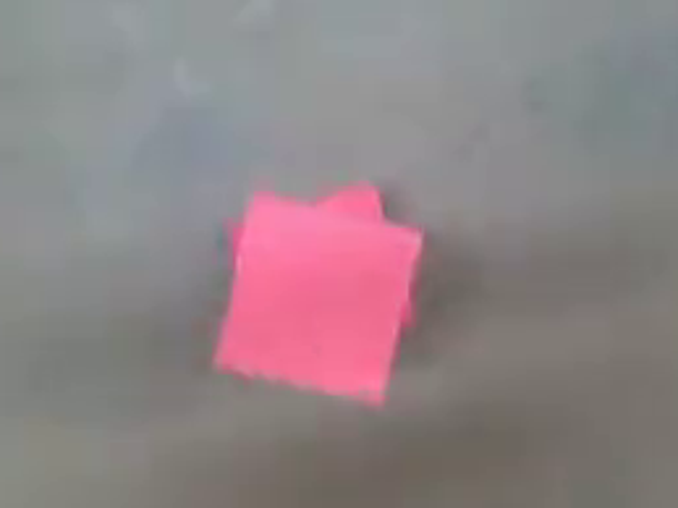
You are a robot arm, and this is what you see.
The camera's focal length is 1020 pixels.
Q1. Checking: how far is the block @ x=320, y=294 from my camera right now, in meters? Tell me briefly.
A1. Looks like 0.346 m.

Q2. Checking: how far is the spot at pixel x=438, y=454 from my camera right now, in meters? Tell me briefly.
A2. Looks like 0.470 m.

Q3. Checking: how far is the spot at pixel x=184, y=273 from my camera right now, in meters? Tell me briefly.
A3. Looks like 0.461 m.

Q4. Checking: how far is the spot at pixel x=121, y=158 from my camera right now, in meters? Tell me briefly.
A4. Looks like 0.456 m.

Q5. Checking: how far is the spot at pixel x=82, y=480 from my camera right now, in meters? Tell me briefly.
A5. Looks like 0.468 m.

Q6. Checking: how far is the spot at pixel x=142, y=302 from my camera right now, in meters? Tell me briefly.
A6. Looks like 0.461 m.

Q7. Which of the spot at pixel x=53, y=218 and the spot at pixel x=255, y=362 is at the front, depth-wise? Tell me briefly.
A7. Looks like the spot at pixel x=255, y=362.

